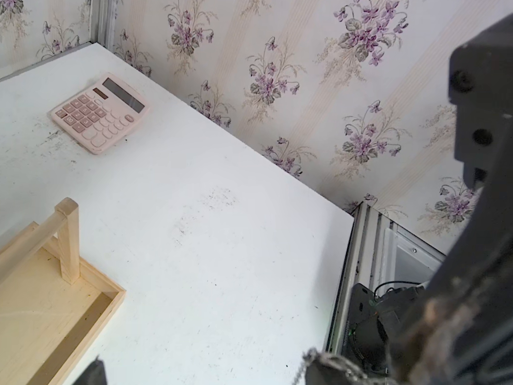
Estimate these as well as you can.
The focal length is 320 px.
width of the pink calculator in scene: 14.8 centimeters
lens-to-pink calculator distance: 59.9 centimeters
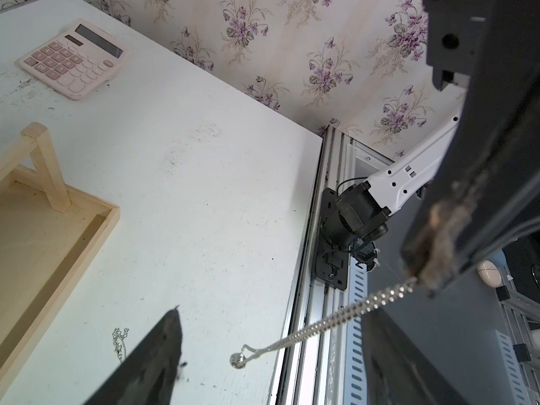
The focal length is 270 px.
lens-to-pink calculator distance: 51.9 centimeters
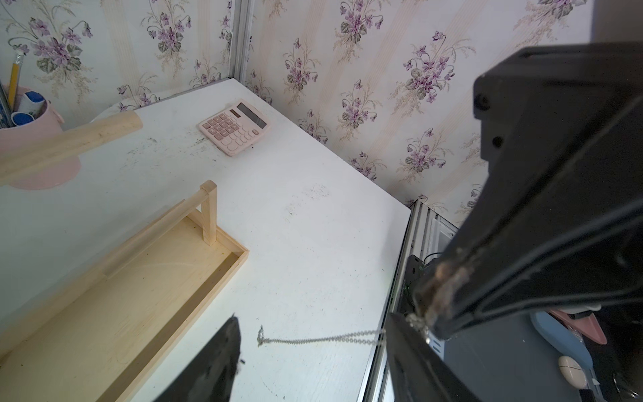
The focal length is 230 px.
lens-to-pink calculator distance: 58.9 centimeters
